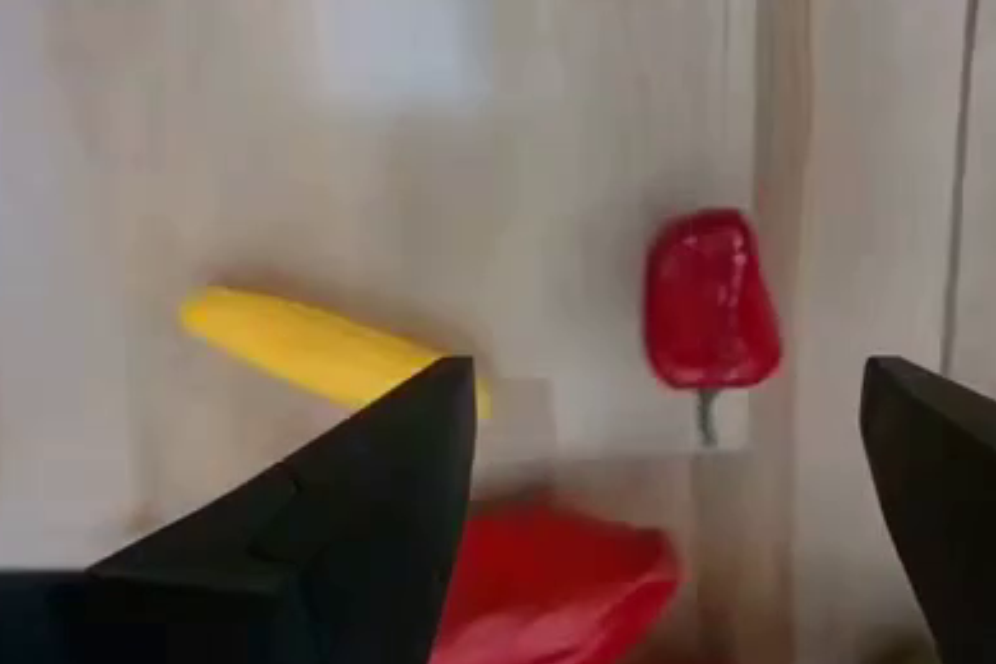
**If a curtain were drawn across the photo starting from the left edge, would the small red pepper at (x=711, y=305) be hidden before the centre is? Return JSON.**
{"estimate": "no"}

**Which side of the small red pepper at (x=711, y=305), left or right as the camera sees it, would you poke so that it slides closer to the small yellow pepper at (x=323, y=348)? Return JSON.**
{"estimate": "right"}

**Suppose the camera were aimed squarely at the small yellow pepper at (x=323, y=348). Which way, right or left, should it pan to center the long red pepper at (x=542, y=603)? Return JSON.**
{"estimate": "right"}

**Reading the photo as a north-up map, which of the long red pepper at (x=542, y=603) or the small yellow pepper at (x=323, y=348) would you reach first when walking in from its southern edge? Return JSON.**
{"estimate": "the long red pepper"}

